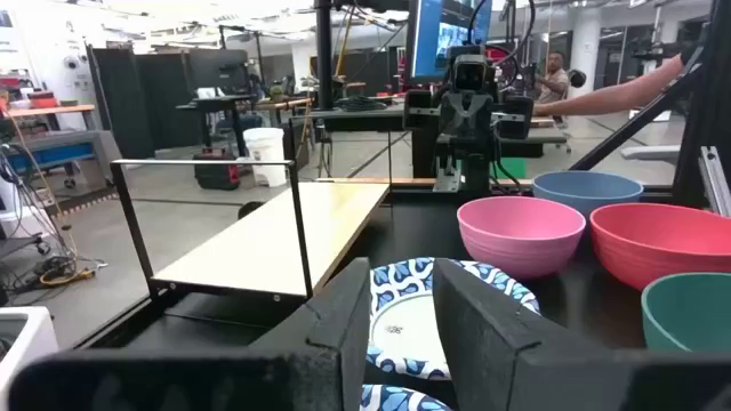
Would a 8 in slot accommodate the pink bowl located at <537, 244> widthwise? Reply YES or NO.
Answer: YES
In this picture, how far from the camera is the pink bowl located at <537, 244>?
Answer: About 39.4 cm
